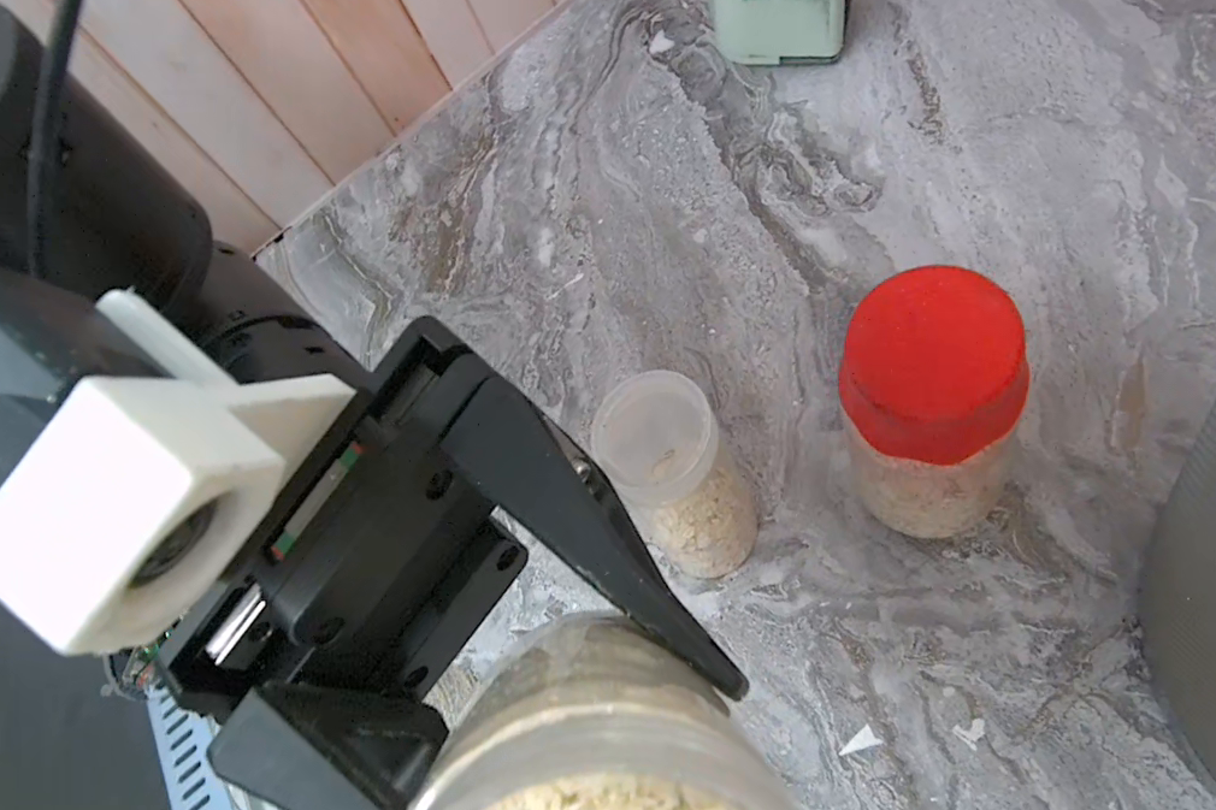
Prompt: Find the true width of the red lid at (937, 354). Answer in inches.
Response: 2.6

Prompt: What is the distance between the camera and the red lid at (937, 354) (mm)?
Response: 305

